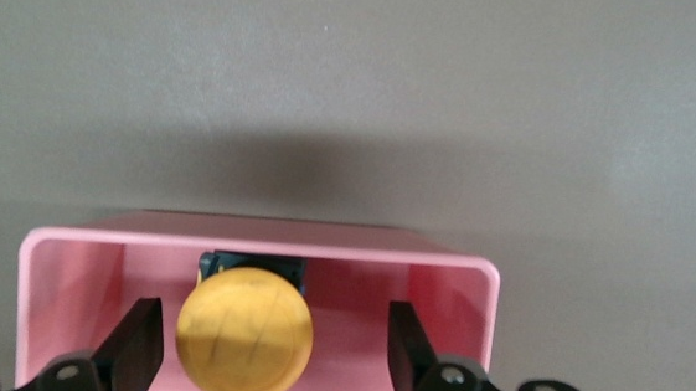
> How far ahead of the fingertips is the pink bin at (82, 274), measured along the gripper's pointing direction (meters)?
about 0.011 m
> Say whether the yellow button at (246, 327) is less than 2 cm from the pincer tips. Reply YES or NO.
NO
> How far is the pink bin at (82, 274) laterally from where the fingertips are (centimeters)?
7.2 cm left
